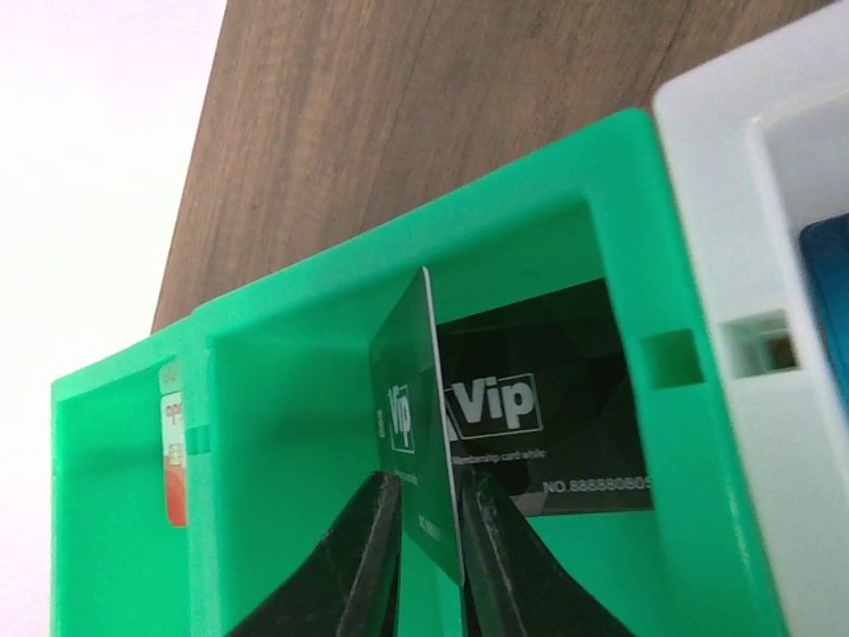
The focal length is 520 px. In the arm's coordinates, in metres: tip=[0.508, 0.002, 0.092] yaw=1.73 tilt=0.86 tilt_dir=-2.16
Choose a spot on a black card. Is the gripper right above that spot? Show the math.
Black card: at (535, 370)
Where the gripper would land: (437, 503)
Gap right in the picture ≈ -0.003 m
Gap up in the picture ≈ 0.025 m
Picture right, in the arm's axes = (cos(yaw), sin(yaw)) = (cos(1.73), sin(1.73)) = (-0.159, 0.987)
Picture up, in the arm's axes = (-sin(yaw), cos(yaw)) = (-0.987, -0.159)
Move = gap right × picture right + gap up × picture up = -0.003 × (-0.159, 0.987) + 0.025 × (-0.987, -0.159) = (-0.024, -0.007) m
Goal = tip + move = (0.508, 0.002) + (-0.024, -0.007) = (0.484, -0.005) m
Length of the move = √((-0.024)² + (-0.007)²) = 0.025 m
Lined up (within 0.02 m)? 0.025 ≥ 0.02, so no
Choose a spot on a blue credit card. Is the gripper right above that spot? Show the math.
Blue credit card: at (824, 239)
Where the gripper would land: (437, 503)
Gap right in the picture ≈ 0.059 m
Gap up in the picture ≈ 0.050 m
Picture right, in the arm's axes = (cos(yaw), sin(yaw)) = (cos(1.73), sin(1.73)) = (-0.159, 0.987)
Picture up, in the arm's axes = (-sin(yaw), cos(yaw)) = (-0.987, -0.159)
Move = gap right × picture right + gap up × picture up = 0.059 × (-0.159, 0.987) + 0.050 × (-0.987, -0.159) = (-0.059, 0.050) m
Goal = tip + move = (0.508, 0.002) + (-0.059, 0.050) = (0.449, 0.052) m
Length of the move = √((-0.059)² + 0.050²) = 0.077 m
Lined up (within 0.02 m)? 0.077 ≥ 0.02, so no
